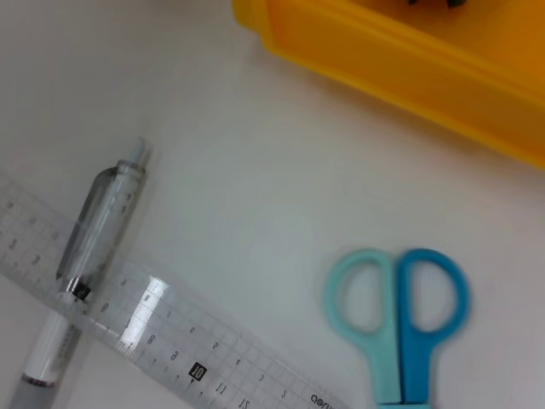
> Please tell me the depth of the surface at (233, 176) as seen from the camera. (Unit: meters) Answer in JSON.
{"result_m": 0.203}
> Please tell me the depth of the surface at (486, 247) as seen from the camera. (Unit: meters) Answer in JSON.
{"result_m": 0.196}
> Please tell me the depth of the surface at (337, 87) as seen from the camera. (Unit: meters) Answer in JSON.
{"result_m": 0.210}
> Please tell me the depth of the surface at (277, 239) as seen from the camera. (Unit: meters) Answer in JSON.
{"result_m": 0.197}
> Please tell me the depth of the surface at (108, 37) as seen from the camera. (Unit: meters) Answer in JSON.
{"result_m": 0.216}
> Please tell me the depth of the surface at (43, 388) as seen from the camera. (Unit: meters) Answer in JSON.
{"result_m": 0.178}
